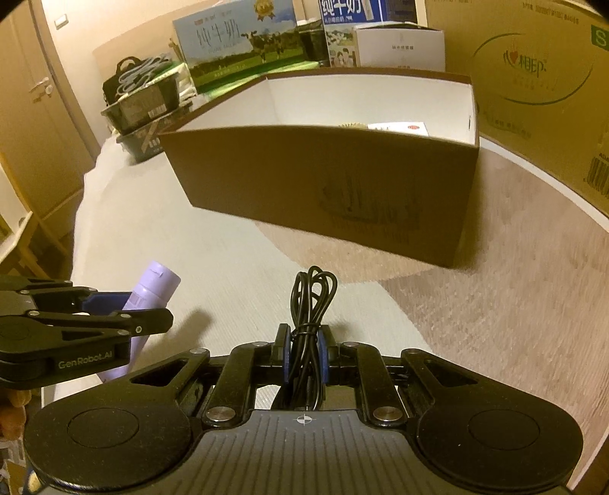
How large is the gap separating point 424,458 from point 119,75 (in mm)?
1762

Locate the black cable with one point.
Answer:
(310, 305)

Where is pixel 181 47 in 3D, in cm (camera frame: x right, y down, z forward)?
(-25.9, -45.9, 43.2)

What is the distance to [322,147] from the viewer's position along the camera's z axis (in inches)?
7.97

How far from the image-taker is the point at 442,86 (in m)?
0.30

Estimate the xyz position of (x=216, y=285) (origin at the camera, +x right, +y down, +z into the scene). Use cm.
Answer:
(-8.5, 2.1, 26.9)

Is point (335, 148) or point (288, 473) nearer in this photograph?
point (288, 473)

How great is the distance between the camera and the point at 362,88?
0.36 meters

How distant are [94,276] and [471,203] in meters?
0.49

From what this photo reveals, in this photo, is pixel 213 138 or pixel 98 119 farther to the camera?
pixel 98 119

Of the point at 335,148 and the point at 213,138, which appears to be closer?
the point at 335,148

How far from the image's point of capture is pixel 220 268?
0.28 meters

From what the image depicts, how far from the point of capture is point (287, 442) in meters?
0.05

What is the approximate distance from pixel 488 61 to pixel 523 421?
47.0cm

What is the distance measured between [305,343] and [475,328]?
15.0 cm

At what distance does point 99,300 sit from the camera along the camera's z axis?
174 mm

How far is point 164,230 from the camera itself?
0.35 m

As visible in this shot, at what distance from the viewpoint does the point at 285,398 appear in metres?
0.11
